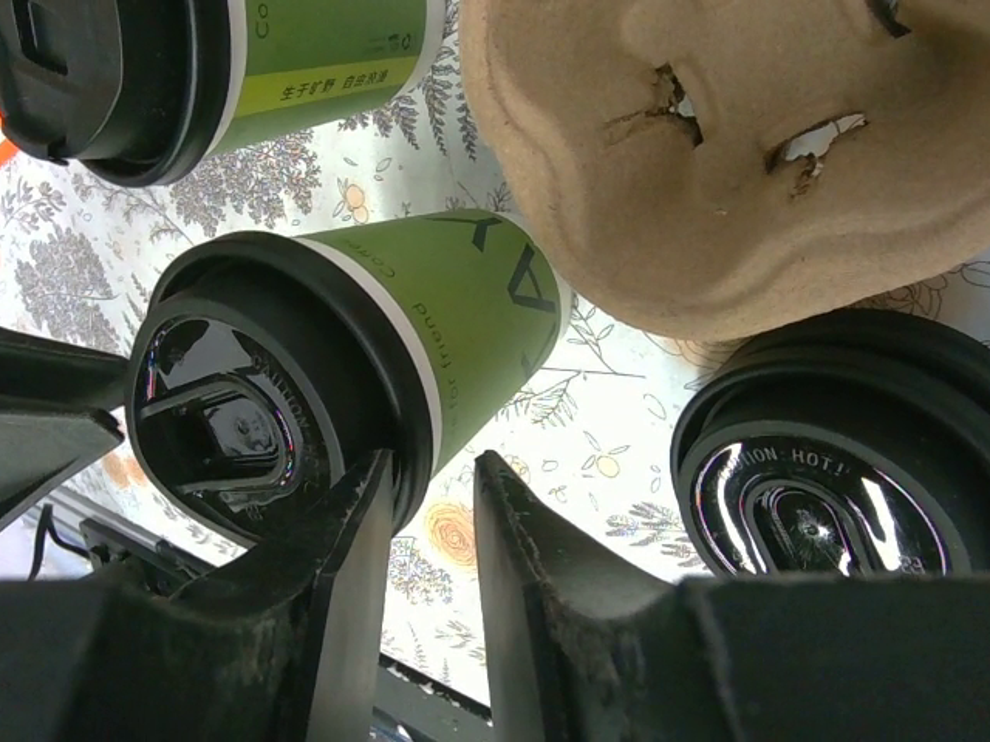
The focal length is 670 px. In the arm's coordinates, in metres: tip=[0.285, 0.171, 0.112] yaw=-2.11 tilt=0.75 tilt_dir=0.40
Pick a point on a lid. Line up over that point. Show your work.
Lid: pixel (102, 68)
Where the gripper would land: (437, 456)
Offset right in the image ~ -0.078 m
Offset up in the image ~ 0.080 m
Image right, in the arm's axes = (cos(yaw), sin(yaw)) = (cos(-2.11), sin(-2.11)) = (-0.513, -0.858)
Image up, in the arm's axes = (-sin(yaw), cos(yaw)) = (0.858, -0.513)
Move = offset right * image right + offset up * image up = -0.078 * (-0.513, -0.858) + 0.080 * (0.858, -0.513) = (0.109, 0.026) m
Target = tip + move = (0.285, 0.171) + (0.109, 0.026) = (0.394, 0.197) m
Length of the move = sqrt(0.109**2 + 0.026**2) = 0.112 m
Lined up to begin with (within 0.02 m)? 0.112 >= 0.02, so no
